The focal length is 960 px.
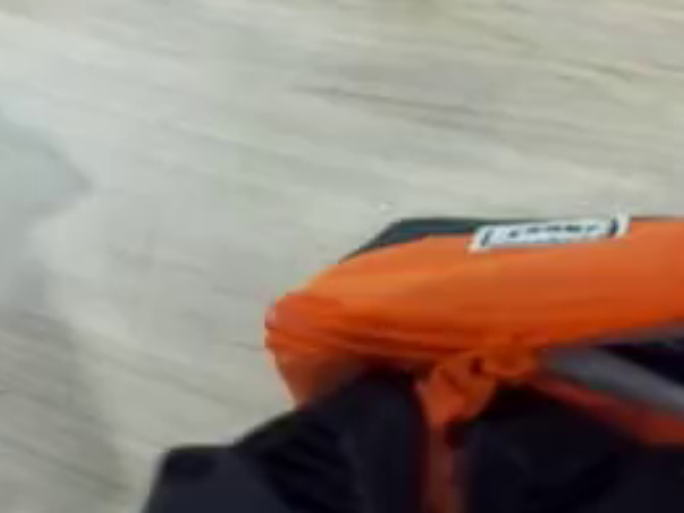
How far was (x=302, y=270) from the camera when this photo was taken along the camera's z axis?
29.1 cm

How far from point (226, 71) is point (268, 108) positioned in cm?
1.9

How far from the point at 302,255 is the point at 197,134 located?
0.170 ft

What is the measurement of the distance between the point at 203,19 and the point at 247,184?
56mm

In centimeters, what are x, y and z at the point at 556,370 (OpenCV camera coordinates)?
(4.3, 2.3, 18.7)

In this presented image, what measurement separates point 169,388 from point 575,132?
14.3 cm

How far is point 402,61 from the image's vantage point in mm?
292

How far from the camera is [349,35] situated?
0.298m

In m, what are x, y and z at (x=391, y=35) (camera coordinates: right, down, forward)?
(0.016, -0.066, 0.294)

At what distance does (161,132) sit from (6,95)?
57mm

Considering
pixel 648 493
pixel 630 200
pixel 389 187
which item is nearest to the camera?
pixel 648 493

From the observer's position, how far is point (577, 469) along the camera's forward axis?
0.159 meters

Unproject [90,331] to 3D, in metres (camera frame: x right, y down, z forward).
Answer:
(-0.077, 0.024, 0.306)

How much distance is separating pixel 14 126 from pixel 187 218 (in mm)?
69

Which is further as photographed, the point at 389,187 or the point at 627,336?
the point at 389,187

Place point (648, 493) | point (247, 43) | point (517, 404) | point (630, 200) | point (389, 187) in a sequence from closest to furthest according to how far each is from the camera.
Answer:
1. point (648, 493)
2. point (517, 404)
3. point (630, 200)
4. point (389, 187)
5. point (247, 43)

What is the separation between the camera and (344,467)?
0.161 metres

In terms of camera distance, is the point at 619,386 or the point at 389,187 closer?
the point at 619,386

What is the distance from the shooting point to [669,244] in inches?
7.53

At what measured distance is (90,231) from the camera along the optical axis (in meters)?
0.311

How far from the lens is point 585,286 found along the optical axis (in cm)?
18.8

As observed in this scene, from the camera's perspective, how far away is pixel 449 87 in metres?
0.286

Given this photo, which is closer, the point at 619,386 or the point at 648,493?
the point at 648,493
